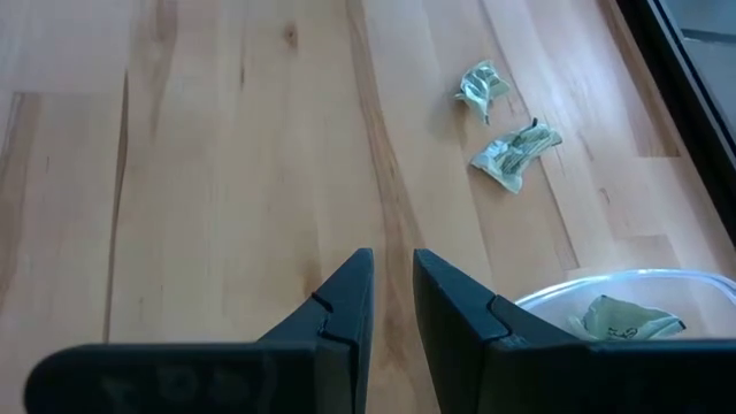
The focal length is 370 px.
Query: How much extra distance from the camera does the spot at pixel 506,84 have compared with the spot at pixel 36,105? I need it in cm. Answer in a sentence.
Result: Along the optical axis, the spot at pixel 506,84 is offset behind the spot at pixel 36,105 by 6.5 centimetres.
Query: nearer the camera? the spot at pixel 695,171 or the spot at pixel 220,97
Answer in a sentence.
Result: Out of the spot at pixel 695,171 and the spot at pixel 220,97, closest to the camera is the spot at pixel 220,97.
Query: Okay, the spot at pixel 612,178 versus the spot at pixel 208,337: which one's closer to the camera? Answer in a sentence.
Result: Between the spot at pixel 612,178 and the spot at pixel 208,337, the one closer to the camera is the spot at pixel 208,337.
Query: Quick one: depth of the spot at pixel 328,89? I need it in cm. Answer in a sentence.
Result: The distance between the lens and the spot at pixel 328,89 is 21.0 centimetres.
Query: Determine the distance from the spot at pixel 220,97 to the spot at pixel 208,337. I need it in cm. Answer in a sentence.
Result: The straight-line distance between the spot at pixel 220,97 and the spot at pixel 208,337 is 11.7 centimetres.
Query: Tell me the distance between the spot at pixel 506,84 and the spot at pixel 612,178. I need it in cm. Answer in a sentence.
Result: A straight line from the spot at pixel 506,84 to the spot at pixel 612,178 would be 9.1 centimetres long.
